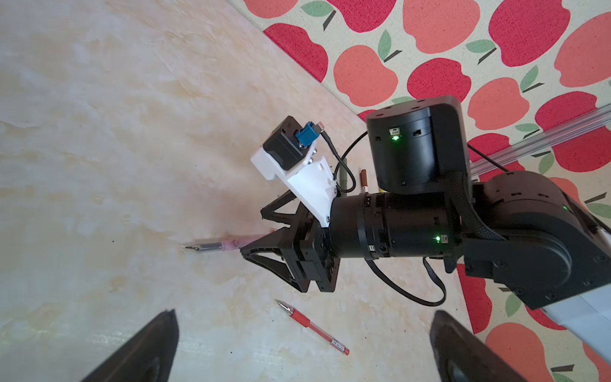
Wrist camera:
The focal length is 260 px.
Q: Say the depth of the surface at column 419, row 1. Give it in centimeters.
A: 53.2 cm
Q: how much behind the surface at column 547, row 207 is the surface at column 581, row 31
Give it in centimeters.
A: 39.6 cm
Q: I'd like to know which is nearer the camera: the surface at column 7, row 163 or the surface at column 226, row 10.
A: the surface at column 7, row 163
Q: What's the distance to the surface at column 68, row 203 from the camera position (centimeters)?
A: 23.5 cm
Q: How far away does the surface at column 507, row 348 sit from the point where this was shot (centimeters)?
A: 71.0 cm
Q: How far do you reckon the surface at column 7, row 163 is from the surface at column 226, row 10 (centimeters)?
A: 42.0 cm
